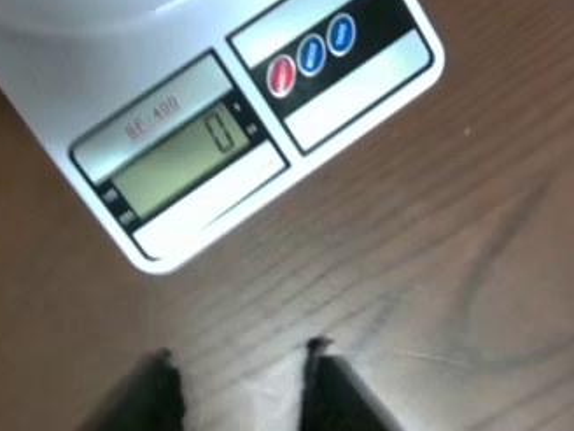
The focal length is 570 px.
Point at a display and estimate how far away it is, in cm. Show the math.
Pixel: (207, 142)
Opposite edges: (126, 199), (236, 122)
Size in the image = √((236 − 126)² + (199 − 122)²) = 134 px
True size ≈ 5.2 cm
Distance = focal length × true size / size in the image = 570 × 5.2 / 134 = 22.1 cm
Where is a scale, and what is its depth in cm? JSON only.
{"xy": [179, 4], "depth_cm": 20.9}
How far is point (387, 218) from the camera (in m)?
0.245
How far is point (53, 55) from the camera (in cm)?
20.8
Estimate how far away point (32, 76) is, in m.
0.208
